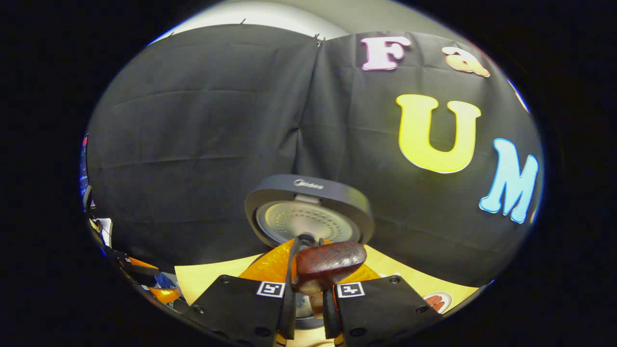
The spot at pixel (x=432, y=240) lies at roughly 41.4 cm from the camera.
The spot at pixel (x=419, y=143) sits 45.1 cm from the camera.
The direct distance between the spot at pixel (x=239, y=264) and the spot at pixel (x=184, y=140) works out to 78.6 cm.
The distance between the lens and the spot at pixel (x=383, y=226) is 59.2 cm.
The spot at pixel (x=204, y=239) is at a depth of 83.7 cm.
